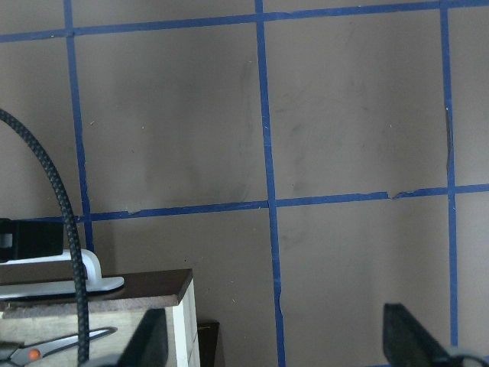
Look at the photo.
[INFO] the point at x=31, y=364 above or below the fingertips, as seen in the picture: below
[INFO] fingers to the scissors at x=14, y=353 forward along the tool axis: 0.169 m
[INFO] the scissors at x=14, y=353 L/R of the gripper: left
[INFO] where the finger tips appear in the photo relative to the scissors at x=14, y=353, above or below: above
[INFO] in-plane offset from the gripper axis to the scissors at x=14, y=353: left 0.240 m and down 0.126 m
